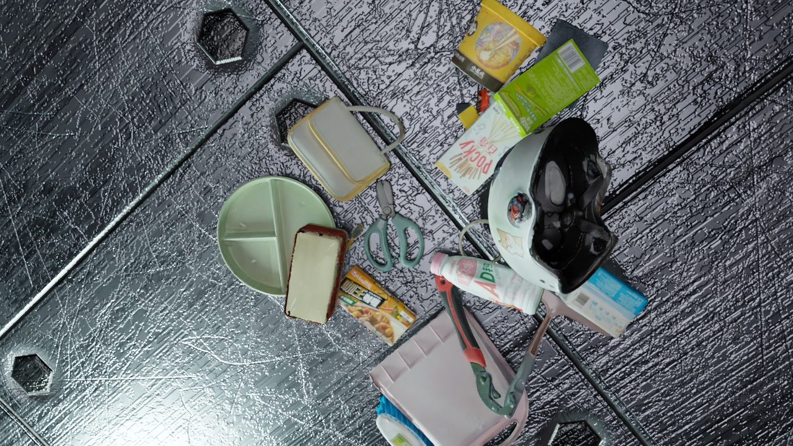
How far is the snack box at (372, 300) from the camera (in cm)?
107.0
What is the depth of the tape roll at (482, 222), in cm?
102.8
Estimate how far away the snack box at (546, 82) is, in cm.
91.7
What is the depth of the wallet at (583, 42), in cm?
94.7
